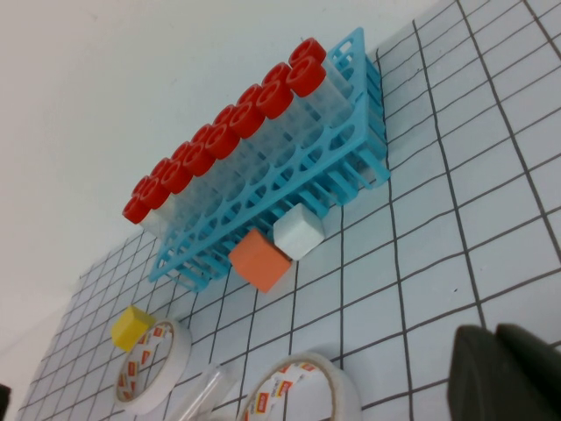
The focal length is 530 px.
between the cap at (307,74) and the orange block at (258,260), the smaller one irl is the cap.
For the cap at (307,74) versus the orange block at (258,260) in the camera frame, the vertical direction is up.
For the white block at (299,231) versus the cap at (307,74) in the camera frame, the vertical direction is down.
